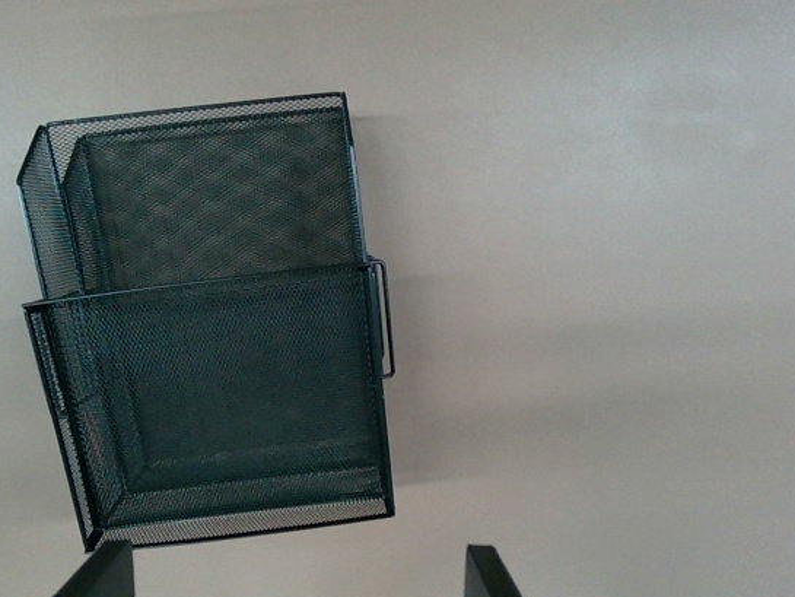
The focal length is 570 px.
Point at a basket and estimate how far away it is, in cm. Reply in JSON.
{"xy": [207, 324], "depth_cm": 54.5}
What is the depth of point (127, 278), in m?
0.544
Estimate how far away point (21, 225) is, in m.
0.529
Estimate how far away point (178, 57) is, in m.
0.504
